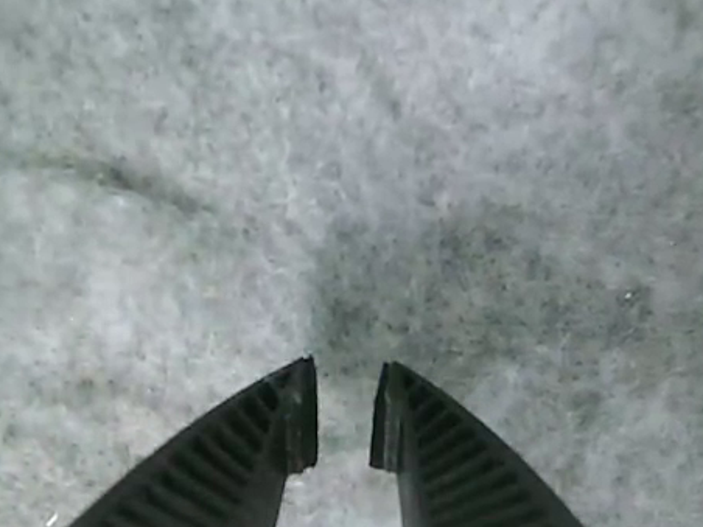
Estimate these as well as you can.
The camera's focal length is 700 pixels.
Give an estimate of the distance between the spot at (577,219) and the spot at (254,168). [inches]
Approx. 2.2 in.

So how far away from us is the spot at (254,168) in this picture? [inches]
Approx. 4.8 in.

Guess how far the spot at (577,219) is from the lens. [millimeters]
Approx. 121 mm.

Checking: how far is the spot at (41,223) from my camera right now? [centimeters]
Approx. 12.6 cm.

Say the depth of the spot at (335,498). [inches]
Approx. 5.3 in.

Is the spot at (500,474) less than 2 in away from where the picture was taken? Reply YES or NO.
NO.

